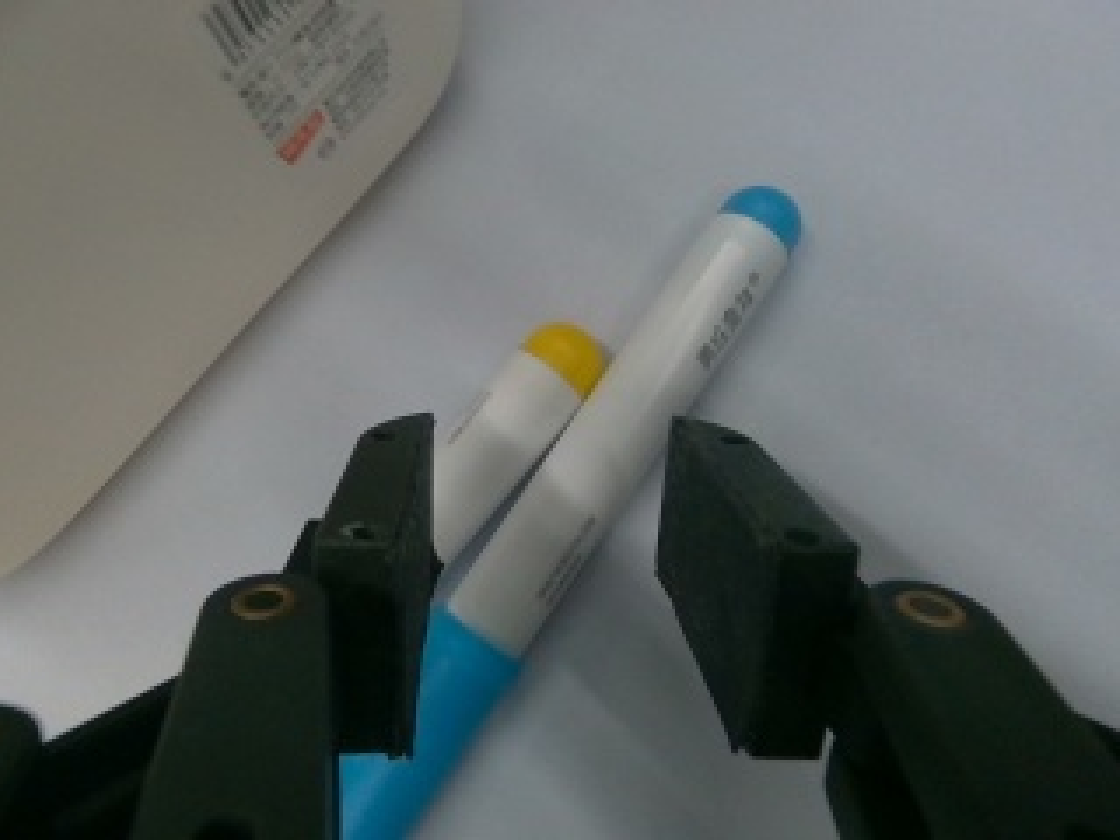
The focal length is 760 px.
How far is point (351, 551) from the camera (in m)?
0.071
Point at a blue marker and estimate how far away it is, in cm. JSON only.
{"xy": [645, 421], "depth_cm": 12.4}
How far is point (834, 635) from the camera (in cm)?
7.1
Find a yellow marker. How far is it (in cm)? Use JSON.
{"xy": [523, 404], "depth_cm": 12.8}
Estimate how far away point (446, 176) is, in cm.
15.6
